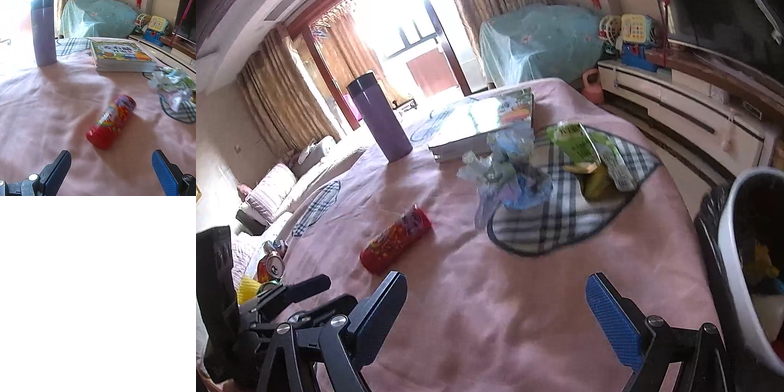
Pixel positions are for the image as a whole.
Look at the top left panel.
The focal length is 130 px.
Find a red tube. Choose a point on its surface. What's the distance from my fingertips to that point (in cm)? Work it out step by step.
Where the fingertips would meet: pixel (109, 151), depth: about 13.1 cm
Red tube: pixel (111, 121), depth: about 16.5 cm
Forward = object depth - fingertip depth = 16.5 - 13.1 = 3.4 cm
Right of the fingertips: about 0.2 cm
Down from the fingertips: about -3.0 cm
Distance = sqrt(forward^2 + right^2 + down^2) = sqrt(3.4^2 + 0.2^2 + (-3.0)^2) = 4.5 cm
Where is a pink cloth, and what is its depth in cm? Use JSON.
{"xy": [32, 116], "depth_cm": 18.6}
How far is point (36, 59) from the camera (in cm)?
29.1
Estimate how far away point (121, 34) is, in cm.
136.8
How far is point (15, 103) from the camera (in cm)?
20.0
